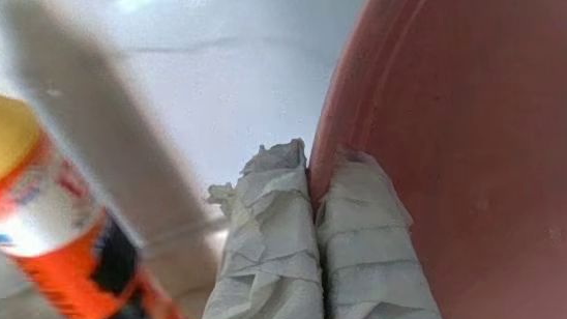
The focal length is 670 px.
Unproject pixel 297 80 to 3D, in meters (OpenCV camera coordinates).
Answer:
(0.008, -0.048, 0.413)

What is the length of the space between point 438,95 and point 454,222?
32 millimetres

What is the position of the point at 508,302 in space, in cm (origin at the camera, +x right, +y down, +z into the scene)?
(5.8, 3.7, 17.6)

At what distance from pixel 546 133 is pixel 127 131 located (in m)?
0.302

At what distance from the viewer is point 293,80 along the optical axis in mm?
413

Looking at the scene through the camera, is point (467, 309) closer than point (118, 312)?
Yes

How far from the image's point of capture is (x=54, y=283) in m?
0.347

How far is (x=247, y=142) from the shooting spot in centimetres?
43.8

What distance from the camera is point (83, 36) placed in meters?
0.383

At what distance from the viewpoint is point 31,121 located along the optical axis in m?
0.324

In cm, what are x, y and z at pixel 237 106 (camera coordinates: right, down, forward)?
(-2.9, -3.3, 42.1)

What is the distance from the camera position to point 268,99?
1.376ft

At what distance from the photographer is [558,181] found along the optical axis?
0.572 ft

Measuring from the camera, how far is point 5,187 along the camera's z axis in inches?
12.38

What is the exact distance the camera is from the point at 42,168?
12.78 inches

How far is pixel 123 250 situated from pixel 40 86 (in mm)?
114

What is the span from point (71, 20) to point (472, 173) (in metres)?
0.281

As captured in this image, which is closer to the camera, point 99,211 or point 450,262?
point 450,262

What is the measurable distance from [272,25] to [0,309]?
30.7cm

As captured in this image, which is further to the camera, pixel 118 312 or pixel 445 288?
pixel 118 312
